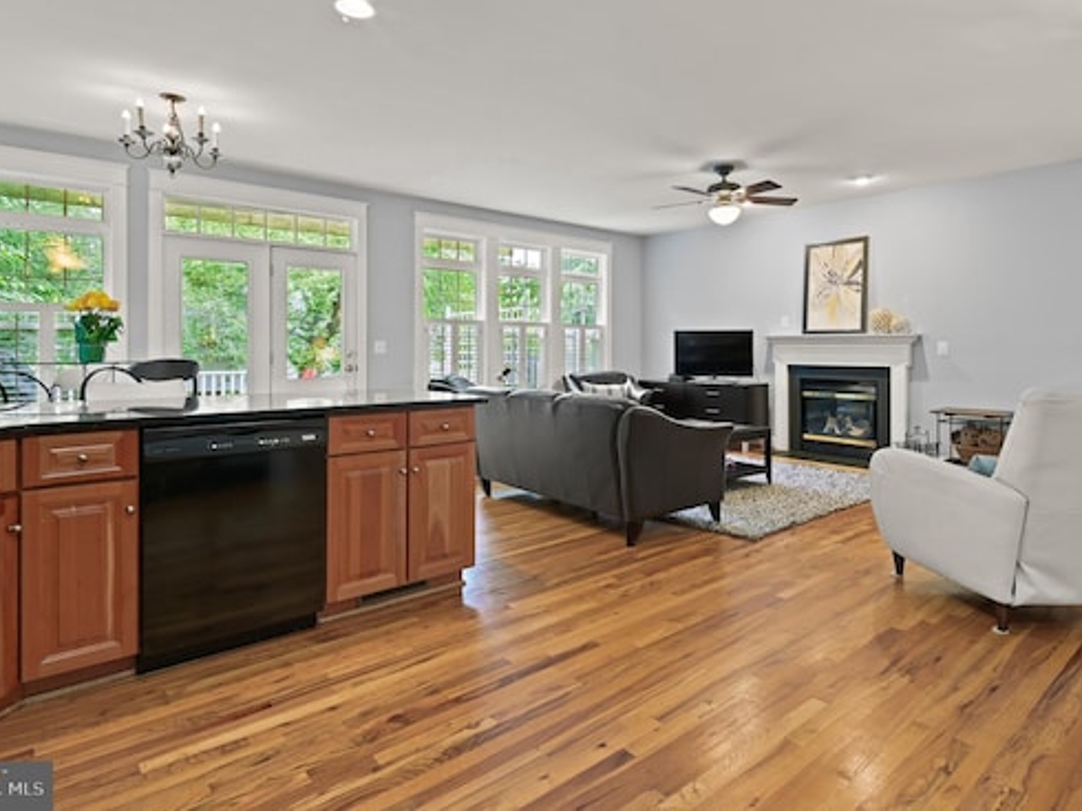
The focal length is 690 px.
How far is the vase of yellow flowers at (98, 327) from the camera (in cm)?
287.5
